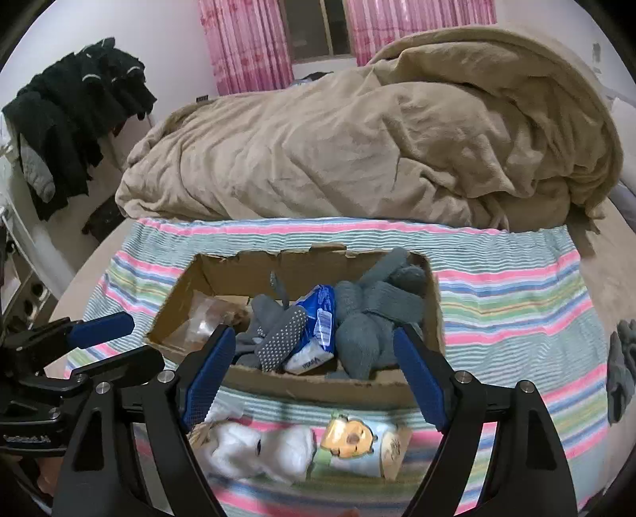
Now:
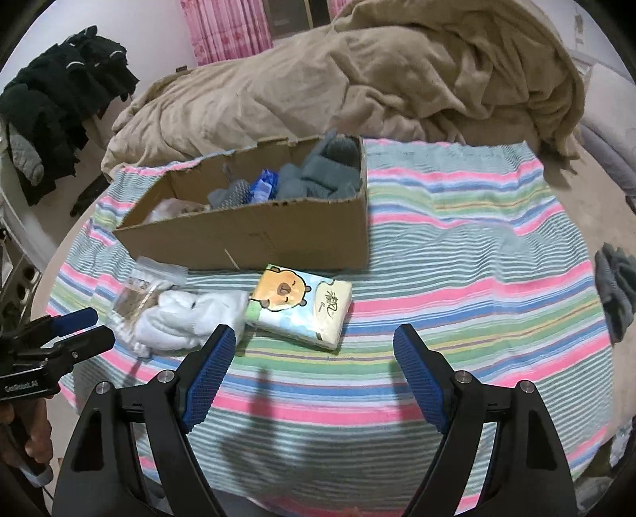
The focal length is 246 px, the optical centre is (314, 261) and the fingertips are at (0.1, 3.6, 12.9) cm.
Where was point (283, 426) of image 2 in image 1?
out of view
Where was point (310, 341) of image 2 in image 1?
[373, 477]
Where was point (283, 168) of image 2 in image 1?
[340, 287]
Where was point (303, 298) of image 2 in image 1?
[371, 447]
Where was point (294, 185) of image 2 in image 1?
[358, 322]
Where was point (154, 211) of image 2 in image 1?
[191, 319]
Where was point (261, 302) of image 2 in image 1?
[331, 450]
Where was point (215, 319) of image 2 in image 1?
[284, 462]
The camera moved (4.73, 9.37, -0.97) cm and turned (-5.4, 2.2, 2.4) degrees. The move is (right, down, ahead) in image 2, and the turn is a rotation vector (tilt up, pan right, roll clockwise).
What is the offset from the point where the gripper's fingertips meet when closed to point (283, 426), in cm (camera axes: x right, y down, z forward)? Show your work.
Match in image 1: out of view, so can't triangulate
Depth ≈ 12.8 cm
Right of the camera ≈ -2.0 cm
Down from the camera ≈ 10.4 cm
From the fingertips = (right, down, depth) - fingertips = (-2.0, 10.4, 12.8) - (0.1, 3.6, 12.9) = (-2.1, 6.8, -0.1) cm
Is that point where the fingertips would close? no
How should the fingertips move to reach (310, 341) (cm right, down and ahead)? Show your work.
Match in image 1: (373, 477)
Lens distortion: too large to triangulate
Depth ≈ 14.8 cm
Right of the camera ≈ -0.3 cm
Down from the camera ≈ 5.0 cm
From the fingertips = (right, down, depth) - fingertips = (-0.3, 5.0, 14.8) - (0.1, 3.6, 12.9) = (-0.4, 1.4, 1.9) cm
Is that point where the fingertips would close? no
